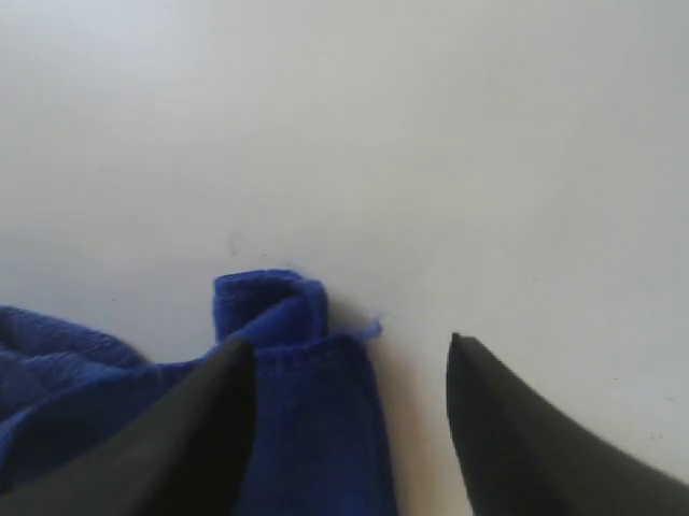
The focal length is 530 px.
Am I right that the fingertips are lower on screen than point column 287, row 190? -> Yes.
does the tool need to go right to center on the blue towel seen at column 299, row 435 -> no
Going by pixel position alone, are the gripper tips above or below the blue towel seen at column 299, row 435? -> The gripper tips appear above the blue towel seen at column 299, row 435 in the photo.
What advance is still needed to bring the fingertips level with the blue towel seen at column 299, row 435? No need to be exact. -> Still 0.02 metres.
